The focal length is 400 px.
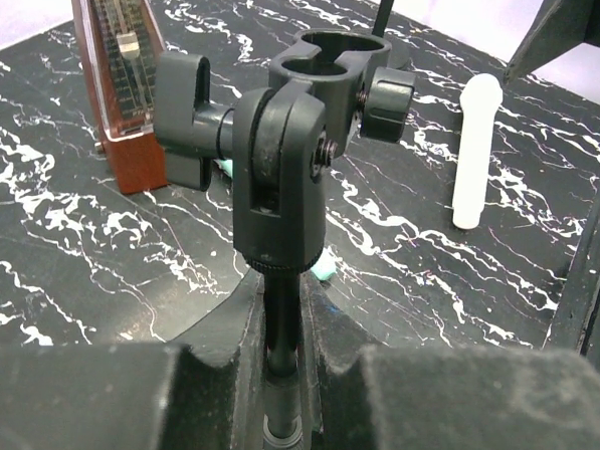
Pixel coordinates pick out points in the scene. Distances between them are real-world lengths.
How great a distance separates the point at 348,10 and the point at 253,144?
669mm

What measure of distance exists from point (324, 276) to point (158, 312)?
0.478 feet

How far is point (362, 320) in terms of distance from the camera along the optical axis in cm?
34.9

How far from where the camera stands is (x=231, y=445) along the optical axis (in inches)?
2.55

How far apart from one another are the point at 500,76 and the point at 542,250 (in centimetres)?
30.6

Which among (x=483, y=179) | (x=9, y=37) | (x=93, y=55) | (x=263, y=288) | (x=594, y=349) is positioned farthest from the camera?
(x=9, y=37)

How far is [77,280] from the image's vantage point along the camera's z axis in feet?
1.10

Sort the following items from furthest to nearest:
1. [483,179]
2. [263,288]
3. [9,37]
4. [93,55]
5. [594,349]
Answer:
[9,37], [483,179], [594,349], [93,55], [263,288]

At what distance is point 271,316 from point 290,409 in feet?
0.13

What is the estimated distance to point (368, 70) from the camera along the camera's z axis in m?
0.10

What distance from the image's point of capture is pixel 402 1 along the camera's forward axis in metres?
0.67

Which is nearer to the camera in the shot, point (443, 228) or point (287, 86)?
point (287, 86)

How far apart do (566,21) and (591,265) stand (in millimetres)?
251

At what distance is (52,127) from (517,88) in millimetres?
621

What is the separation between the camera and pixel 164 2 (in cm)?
60.0

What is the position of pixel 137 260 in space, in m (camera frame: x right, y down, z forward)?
(-0.148, 0.032, 0.352)

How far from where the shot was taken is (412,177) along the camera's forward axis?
0.46 metres

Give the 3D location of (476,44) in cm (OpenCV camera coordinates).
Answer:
(28.4, -29.0, 63.8)

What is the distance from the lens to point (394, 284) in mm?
373

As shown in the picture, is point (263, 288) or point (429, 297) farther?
point (429, 297)

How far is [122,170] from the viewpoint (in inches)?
14.36

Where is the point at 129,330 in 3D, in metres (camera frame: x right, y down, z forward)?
(-0.140, 0.087, 0.317)

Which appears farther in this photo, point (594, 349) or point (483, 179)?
point (483, 179)
